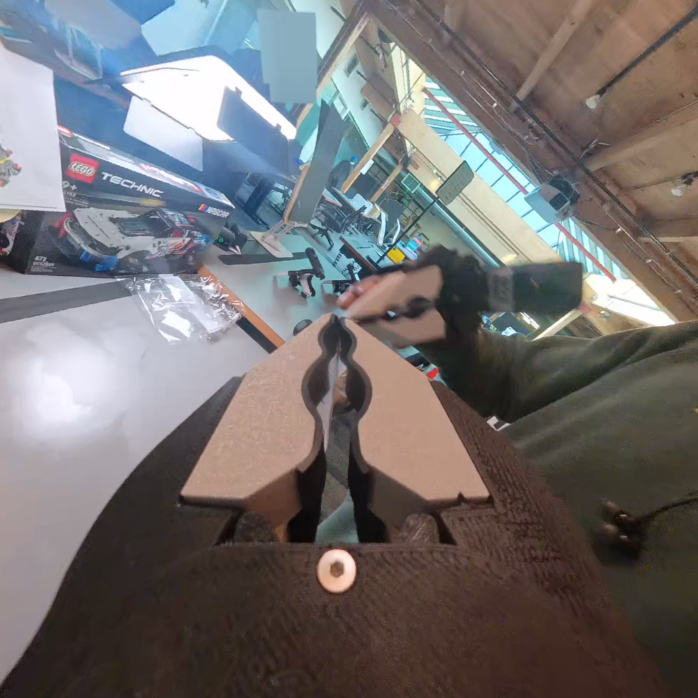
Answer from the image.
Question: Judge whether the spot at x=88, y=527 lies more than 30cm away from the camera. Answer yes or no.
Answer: Yes

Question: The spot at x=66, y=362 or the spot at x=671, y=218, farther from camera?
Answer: The spot at x=671, y=218

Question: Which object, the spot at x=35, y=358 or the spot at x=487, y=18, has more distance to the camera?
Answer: The spot at x=487, y=18

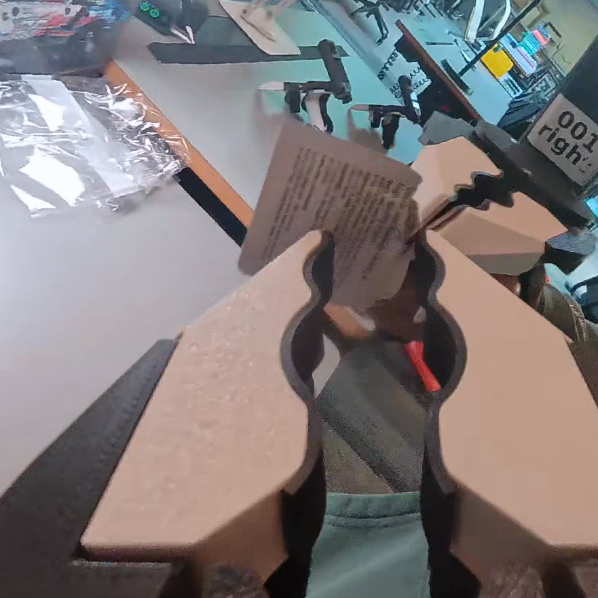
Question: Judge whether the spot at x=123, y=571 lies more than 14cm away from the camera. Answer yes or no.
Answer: No

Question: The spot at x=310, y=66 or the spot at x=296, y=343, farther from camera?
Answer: The spot at x=310, y=66

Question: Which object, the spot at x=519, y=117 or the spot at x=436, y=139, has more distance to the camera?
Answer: The spot at x=519, y=117

